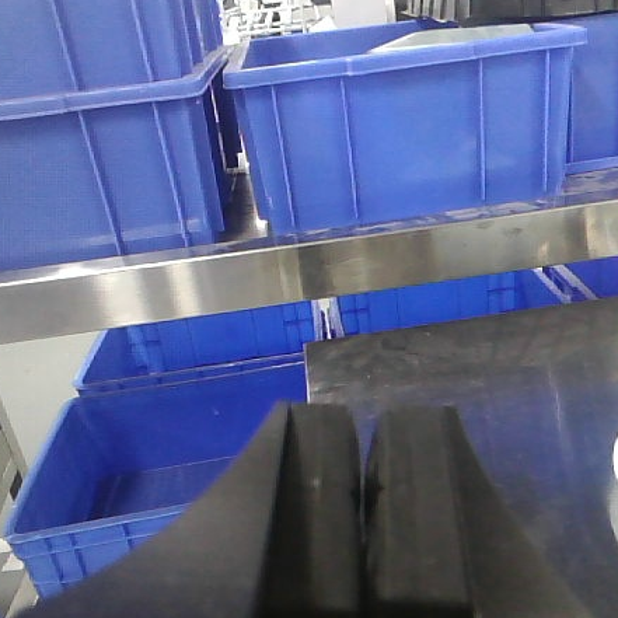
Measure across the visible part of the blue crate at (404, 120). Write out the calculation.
Physical span ~ 31.6 cm
Edges: (245, 139), (566, 102)
Span in pixels = sqrt((566 - 245)**2 + (139 - 102)**2) = 323 px
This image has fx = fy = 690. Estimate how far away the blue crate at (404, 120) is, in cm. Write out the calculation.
Depth = focal length * physical span / span in pixels = 690 * 31.6 / 323 = 67.5 cm
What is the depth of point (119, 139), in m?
0.641
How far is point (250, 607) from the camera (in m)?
0.063
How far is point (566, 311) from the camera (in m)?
0.680
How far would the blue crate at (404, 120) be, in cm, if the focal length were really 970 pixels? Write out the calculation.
Depth = focal length * physical span / span in pixels = 970 * 31.6 / 323 = 94.9 cm
